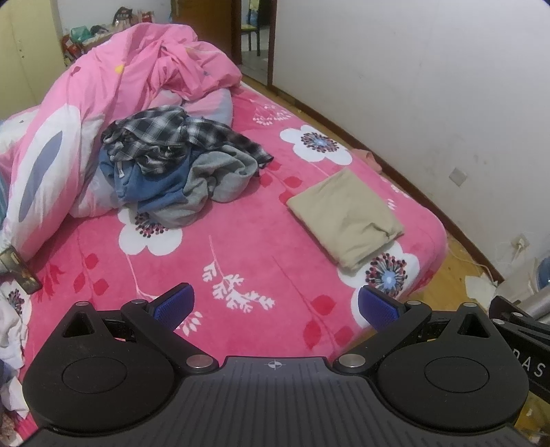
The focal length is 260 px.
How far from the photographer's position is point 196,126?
23.27 inches

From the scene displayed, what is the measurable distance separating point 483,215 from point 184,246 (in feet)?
4.546

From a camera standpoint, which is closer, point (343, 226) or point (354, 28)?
point (343, 226)

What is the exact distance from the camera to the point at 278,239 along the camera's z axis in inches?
23.93

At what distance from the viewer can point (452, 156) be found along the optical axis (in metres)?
1.054

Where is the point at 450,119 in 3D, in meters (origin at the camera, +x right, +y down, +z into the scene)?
(0.866, -0.512, 0.965)

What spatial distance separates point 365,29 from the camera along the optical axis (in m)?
1.060

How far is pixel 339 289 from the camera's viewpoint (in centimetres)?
53.0

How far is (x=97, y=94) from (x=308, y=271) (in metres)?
0.756

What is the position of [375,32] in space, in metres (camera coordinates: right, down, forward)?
(0.549, -1.041, 1.023)

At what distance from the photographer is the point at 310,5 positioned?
4.045 feet

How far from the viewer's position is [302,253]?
585 millimetres

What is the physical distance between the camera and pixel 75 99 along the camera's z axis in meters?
0.484

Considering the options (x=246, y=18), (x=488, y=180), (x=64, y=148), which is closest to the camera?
(x=64, y=148)

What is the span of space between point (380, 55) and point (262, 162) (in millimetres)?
1030

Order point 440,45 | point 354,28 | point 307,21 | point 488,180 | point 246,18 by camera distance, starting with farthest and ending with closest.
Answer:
point 246,18, point 307,21, point 354,28, point 488,180, point 440,45

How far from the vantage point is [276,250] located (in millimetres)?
589

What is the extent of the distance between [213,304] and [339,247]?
29.6cm

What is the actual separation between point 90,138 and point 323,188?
64.8 centimetres

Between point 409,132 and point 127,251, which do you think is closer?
point 127,251

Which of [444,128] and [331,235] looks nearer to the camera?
[331,235]

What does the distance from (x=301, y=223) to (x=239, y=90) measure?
2.525ft

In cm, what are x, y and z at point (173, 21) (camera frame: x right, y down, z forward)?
(-84.0, -167.5, 149.2)
